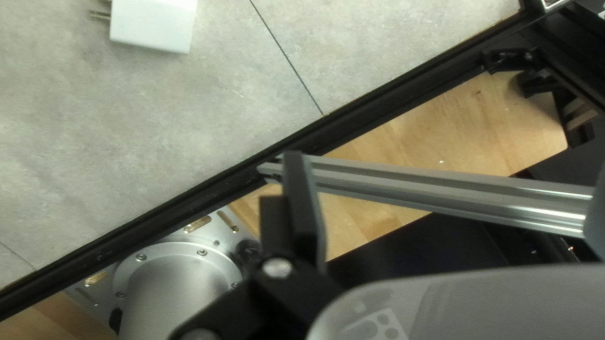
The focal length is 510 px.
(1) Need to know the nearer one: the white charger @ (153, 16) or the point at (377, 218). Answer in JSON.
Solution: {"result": "white charger @ (153, 16)"}
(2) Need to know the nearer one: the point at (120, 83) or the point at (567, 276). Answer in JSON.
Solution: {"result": "point at (567, 276)"}
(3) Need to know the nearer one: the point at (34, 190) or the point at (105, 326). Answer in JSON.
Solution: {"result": "point at (34, 190)"}
